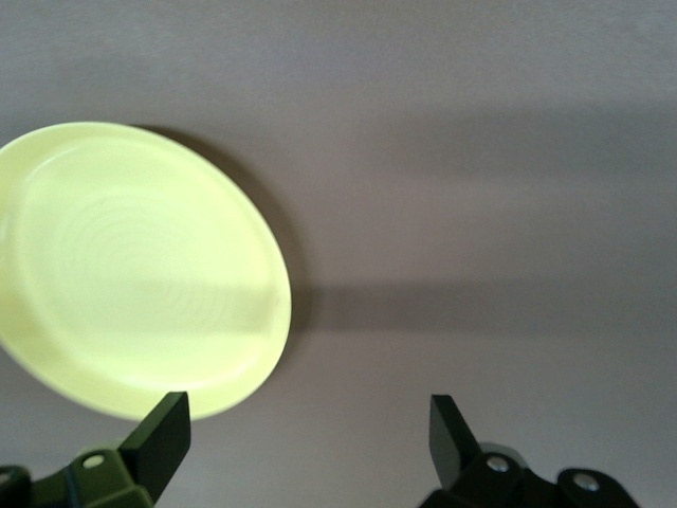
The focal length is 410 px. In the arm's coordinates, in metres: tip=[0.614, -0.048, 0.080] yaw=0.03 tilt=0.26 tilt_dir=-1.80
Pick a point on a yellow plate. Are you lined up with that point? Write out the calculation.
Yellow plate: at (144, 280)
Going straight down, the gripper lands at: (330, 306)
Error right in the picture ≈ -0.111 m
Error up in the picture ≈ 0.015 m
Picture right, in the arm's axes = (cos(yaw), sin(yaw)) = (cos(0.03), sin(0.03)) = (1.000, 0.030)
Picture up, in the arm's axes = (-sin(yaw), cos(yaw)) = (-0.030, 1.000)
Move = error right * picture right + error up * picture up = -0.111 * (1.000, 0.030) + 0.015 * (-0.030, 1.000) = (-0.111, 0.012) m
Target = tip + move = (0.614, -0.048) + (-0.111, 0.012) = (0.503, -0.036) m
Length of the move = sqrt((-0.111)^2 + 0.012^2) = 0.112 m
Lined up (within 0.02 m)? 0.112 >= 0.02, so no
